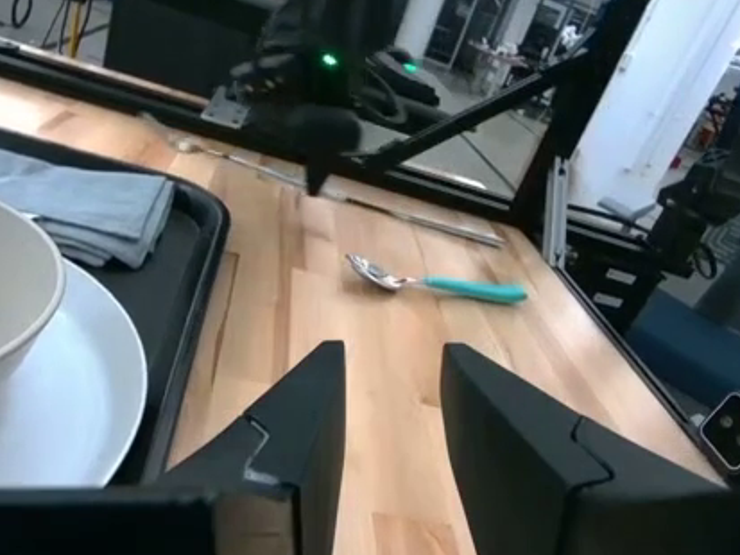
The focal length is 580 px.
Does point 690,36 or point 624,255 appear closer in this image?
point 624,255

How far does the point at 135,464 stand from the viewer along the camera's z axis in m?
0.243

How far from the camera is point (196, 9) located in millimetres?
1026

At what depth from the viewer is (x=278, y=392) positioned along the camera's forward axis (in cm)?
8.2

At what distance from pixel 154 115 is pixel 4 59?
190 millimetres

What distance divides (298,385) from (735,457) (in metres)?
0.446

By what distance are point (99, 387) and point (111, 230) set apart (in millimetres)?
155

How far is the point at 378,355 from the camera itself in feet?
1.386

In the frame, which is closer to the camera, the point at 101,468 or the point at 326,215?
the point at 101,468

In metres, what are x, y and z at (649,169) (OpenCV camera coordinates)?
(1.837, -0.716, 3.888)

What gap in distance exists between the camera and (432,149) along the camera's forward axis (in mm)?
872

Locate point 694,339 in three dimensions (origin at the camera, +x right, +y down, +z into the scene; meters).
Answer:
(0.824, 0.157, 1.515)

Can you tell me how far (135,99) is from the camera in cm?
71.4

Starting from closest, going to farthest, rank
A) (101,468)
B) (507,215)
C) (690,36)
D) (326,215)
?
(101,468) → (326,215) → (507,215) → (690,36)

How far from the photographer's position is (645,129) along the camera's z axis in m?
3.782

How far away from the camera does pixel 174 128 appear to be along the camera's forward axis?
0.721 meters

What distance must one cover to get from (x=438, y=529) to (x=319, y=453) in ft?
0.842

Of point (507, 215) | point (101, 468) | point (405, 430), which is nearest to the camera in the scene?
point (101, 468)

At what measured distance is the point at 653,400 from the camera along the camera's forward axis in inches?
19.78

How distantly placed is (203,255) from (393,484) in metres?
0.223

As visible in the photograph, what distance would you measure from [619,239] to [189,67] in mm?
846

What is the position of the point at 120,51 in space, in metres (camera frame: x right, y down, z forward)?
(-0.513, -0.466, 1.155)

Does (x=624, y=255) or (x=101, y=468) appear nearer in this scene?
(x=101, y=468)
